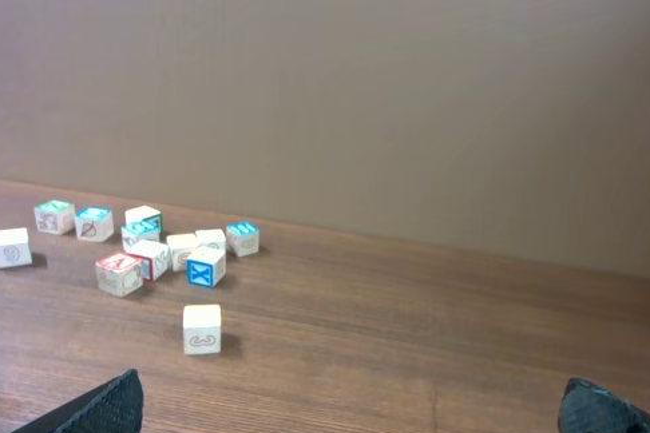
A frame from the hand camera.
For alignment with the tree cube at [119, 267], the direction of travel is left.
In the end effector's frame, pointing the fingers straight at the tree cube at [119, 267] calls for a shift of 9.0 inches left and 5.1 inches down.
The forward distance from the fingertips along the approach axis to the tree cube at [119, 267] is 11.7 inches.
